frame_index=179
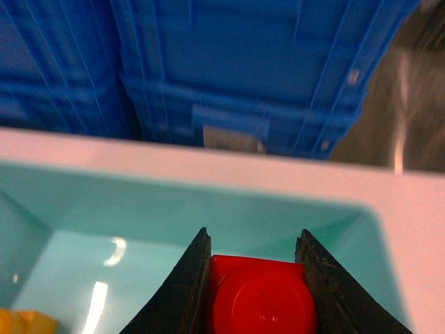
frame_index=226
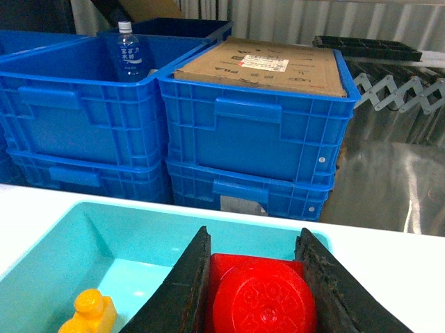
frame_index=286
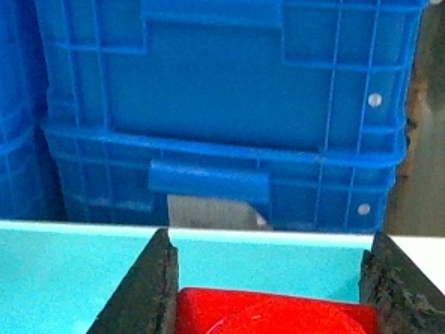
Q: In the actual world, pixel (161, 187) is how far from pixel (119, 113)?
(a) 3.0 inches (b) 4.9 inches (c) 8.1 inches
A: (a)
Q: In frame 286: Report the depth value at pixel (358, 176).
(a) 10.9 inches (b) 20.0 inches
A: (b)
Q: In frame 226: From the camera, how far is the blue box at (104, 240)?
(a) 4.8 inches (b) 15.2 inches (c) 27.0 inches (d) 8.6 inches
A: (b)
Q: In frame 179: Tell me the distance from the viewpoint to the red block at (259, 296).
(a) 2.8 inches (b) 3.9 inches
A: (a)
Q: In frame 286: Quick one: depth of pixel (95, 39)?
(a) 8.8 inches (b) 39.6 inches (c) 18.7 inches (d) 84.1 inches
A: (c)
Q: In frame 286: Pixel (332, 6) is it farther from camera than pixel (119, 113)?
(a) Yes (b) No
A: (b)
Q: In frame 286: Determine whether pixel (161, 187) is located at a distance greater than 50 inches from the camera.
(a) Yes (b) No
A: (b)
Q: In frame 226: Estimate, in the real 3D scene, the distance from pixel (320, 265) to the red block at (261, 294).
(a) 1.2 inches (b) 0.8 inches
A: (b)
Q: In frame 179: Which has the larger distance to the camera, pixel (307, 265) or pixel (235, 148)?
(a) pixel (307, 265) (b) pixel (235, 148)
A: (b)
